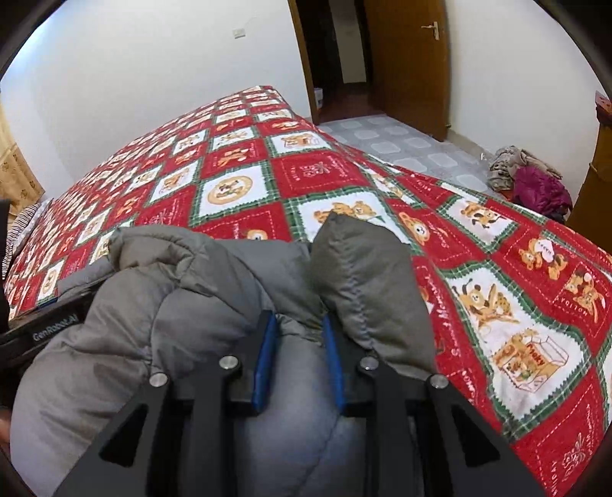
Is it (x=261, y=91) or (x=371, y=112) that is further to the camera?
(x=371, y=112)

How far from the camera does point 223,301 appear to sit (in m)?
0.10

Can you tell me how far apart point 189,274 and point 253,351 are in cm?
5.2

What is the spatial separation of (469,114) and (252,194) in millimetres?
1773

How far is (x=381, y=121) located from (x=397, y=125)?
17.1cm

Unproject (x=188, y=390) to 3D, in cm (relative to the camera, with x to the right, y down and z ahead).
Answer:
(-3.6, 4.2, 6.2)

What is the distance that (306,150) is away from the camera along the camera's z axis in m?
0.27

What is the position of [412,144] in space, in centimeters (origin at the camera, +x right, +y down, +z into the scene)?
(83.8, -86.1, 142.2)

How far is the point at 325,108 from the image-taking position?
2210 millimetres

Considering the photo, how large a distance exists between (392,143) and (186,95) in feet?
5.31

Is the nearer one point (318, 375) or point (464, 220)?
point (318, 375)

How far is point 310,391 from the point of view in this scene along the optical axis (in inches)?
3.13

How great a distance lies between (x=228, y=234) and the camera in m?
0.19

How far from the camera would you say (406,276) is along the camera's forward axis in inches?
3.84

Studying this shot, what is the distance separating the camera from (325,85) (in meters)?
2.67

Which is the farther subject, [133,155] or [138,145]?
[138,145]

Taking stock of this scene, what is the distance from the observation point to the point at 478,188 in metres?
1.00

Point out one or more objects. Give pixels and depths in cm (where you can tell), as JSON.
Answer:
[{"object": "tiled floor", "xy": [402, 145], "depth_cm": 142.0}, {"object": "brown wooden door", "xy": [406, 65]}]
